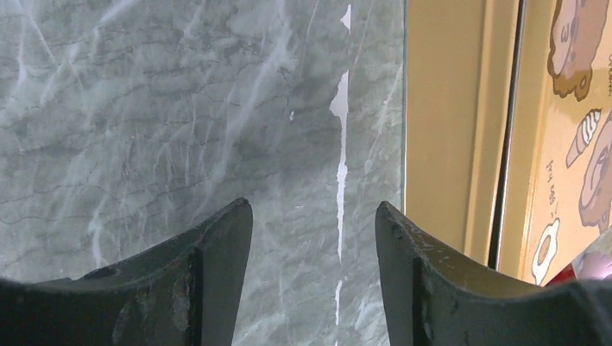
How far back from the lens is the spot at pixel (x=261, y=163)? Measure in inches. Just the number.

6.4

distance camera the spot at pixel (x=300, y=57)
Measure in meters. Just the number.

0.158

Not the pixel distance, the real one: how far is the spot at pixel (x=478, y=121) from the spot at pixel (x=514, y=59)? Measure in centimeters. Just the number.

3.0

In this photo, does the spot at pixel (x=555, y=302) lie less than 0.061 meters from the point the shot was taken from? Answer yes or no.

Yes.

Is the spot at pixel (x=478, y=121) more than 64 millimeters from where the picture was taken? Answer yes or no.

Yes.

